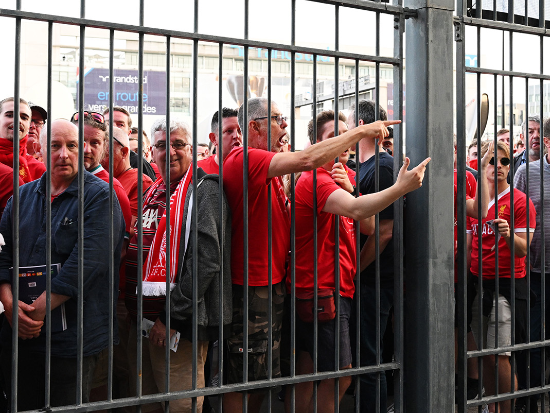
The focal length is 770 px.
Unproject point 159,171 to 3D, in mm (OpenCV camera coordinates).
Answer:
(-827, -257, 5555)

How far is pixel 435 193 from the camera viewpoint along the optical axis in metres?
4.34

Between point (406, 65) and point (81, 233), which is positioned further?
point (406, 65)

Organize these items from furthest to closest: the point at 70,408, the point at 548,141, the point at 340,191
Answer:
the point at 548,141 > the point at 340,191 > the point at 70,408

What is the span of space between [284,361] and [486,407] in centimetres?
167

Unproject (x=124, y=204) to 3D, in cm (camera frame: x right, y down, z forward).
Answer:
(-79, -1, 408)

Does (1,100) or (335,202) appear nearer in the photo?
(335,202)

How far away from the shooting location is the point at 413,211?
4423 mm

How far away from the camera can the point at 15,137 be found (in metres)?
3.25

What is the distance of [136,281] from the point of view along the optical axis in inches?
168

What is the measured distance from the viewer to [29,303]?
3.79m

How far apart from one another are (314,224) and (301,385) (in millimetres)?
1022

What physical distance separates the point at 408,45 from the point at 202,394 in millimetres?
2255

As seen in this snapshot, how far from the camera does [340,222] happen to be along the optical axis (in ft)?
14.6

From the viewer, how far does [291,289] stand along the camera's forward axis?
13.0 feet

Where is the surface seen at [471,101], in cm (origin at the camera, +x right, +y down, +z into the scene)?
(121, -65, 463)

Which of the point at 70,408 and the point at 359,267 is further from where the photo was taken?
the point at 359,267

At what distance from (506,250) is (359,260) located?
4.92ft

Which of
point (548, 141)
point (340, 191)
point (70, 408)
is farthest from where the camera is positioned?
point (548, 141)

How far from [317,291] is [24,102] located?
9.20 ft

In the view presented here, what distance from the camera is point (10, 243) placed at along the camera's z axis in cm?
426

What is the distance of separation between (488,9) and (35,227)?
3001 mm

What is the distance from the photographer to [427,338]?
4315 millimetres
